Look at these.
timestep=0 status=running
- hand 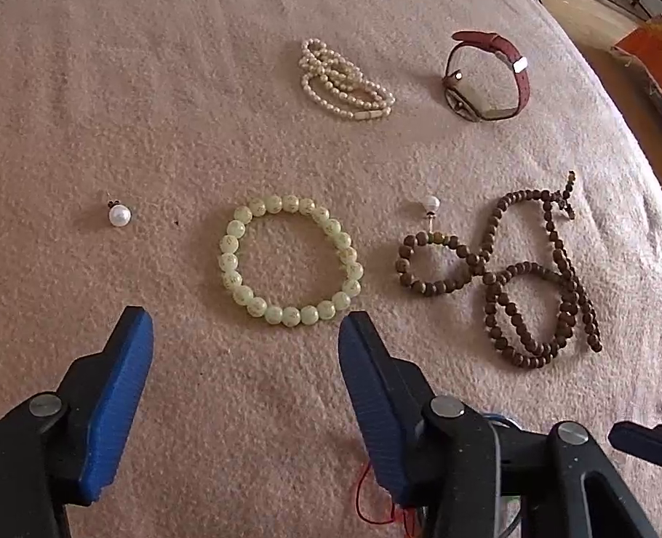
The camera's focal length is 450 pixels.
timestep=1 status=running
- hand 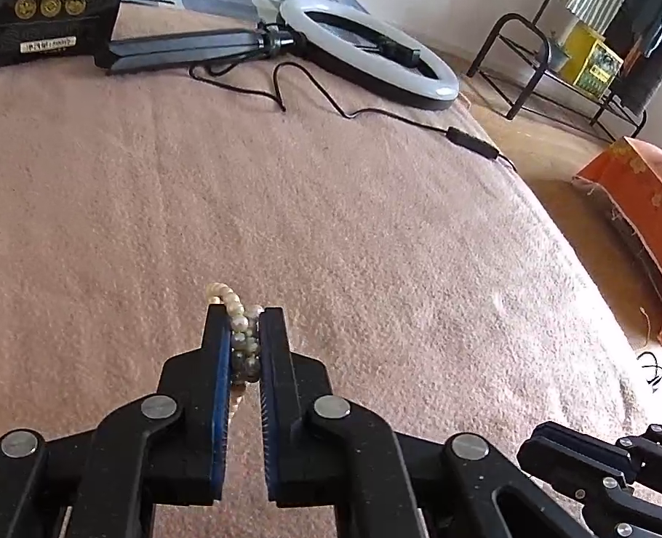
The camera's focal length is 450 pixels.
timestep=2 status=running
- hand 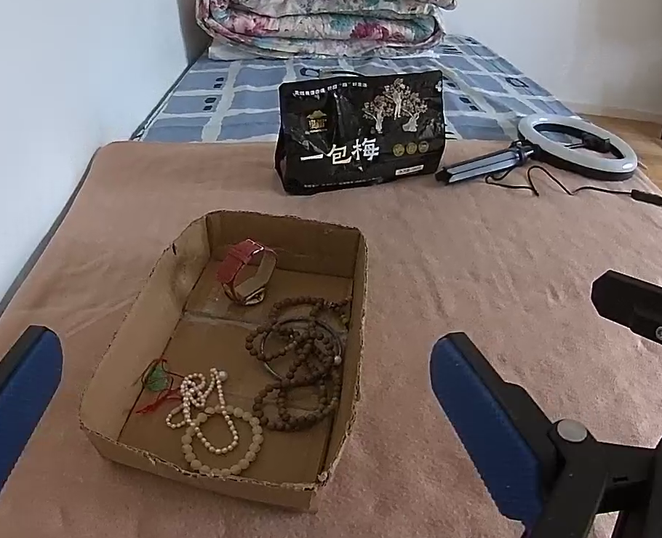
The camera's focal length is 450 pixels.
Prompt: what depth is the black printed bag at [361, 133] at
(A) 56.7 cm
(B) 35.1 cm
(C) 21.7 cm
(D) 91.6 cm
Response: A

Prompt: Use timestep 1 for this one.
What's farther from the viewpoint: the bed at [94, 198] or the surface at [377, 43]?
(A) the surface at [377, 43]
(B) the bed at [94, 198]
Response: A

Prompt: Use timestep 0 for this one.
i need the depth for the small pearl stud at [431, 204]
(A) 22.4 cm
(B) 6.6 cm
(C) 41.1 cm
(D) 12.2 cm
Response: A

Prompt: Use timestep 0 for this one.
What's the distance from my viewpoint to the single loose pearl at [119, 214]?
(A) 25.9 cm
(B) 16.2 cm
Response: B

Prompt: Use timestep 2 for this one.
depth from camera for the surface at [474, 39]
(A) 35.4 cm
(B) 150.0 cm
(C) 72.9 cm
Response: B

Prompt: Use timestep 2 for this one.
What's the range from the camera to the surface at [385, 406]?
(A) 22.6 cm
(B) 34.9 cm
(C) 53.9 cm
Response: B

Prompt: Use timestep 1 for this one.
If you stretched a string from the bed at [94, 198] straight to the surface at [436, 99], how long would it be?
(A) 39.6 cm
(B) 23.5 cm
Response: A

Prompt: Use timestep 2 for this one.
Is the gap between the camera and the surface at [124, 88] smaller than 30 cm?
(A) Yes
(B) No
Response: B

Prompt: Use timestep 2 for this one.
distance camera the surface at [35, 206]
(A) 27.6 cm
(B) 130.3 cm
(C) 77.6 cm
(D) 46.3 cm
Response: D

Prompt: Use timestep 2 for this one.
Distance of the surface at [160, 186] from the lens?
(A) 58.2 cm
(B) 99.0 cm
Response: A

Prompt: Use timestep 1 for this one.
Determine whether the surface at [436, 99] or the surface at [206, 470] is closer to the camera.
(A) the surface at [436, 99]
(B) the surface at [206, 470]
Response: B

